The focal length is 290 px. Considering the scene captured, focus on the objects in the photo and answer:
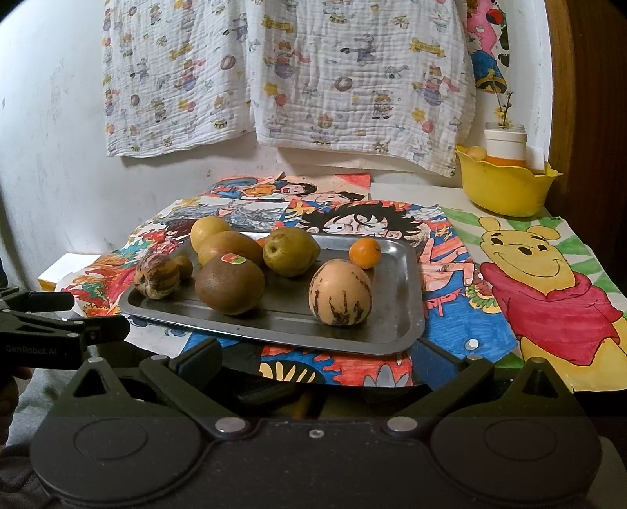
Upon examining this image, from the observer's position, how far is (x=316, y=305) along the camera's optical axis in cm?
22.7

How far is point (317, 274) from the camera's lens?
23.1 cm

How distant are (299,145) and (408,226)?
0.296m

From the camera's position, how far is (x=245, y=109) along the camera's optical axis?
57.6 centimetres

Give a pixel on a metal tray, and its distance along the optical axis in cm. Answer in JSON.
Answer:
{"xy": [274, 333], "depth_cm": 22.3}

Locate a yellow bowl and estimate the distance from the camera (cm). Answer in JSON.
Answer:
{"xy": [506, 188], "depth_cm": 39.4}

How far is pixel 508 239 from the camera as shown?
14.81 inches

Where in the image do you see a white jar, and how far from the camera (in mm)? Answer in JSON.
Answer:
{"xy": [504, 147], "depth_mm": 392}

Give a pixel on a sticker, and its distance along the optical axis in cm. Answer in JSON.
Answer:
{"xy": [233, 259], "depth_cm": 25.1}

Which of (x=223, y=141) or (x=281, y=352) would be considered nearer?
(x=281, y=352)

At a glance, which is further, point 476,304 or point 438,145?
point 438,145

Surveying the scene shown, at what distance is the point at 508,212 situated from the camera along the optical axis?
1.380 ft

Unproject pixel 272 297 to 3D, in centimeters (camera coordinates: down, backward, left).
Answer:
(2.8, -28.5, 4.4)

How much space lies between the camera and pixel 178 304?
280 millimetres

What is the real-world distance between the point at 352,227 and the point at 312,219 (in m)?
0.073

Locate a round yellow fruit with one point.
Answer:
(210, 231)

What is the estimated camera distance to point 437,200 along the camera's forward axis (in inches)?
20.45

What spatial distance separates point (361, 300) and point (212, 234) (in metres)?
0.205

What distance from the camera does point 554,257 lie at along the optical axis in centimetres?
32.0

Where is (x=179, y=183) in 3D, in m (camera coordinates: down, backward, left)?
(-0.238, -0.725, 0.382)

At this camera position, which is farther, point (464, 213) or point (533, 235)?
point (464, 213)

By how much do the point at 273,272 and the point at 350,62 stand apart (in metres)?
0.463
